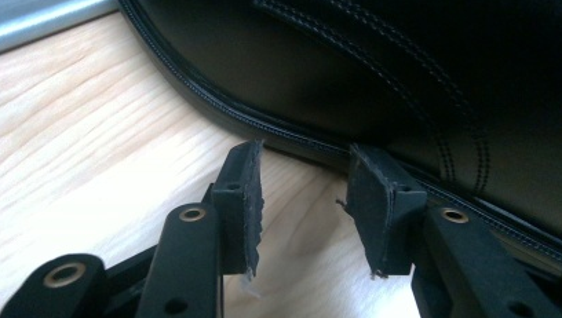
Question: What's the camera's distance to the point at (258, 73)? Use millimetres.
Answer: 107 mm

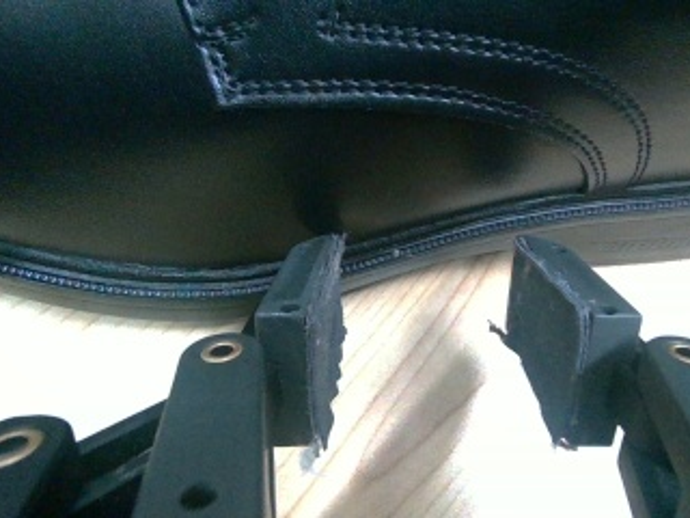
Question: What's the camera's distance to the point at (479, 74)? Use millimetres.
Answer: 82 mm

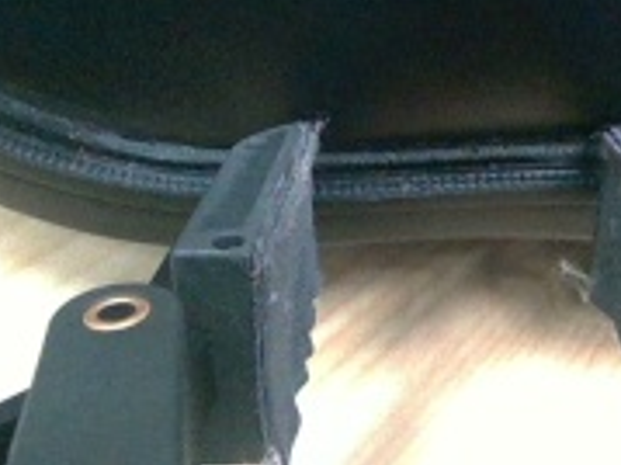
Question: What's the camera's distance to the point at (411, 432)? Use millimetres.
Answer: 139 mm

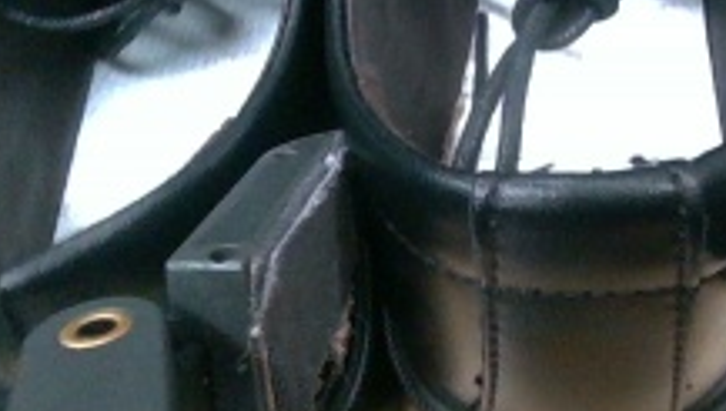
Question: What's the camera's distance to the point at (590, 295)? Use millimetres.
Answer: 79 mm

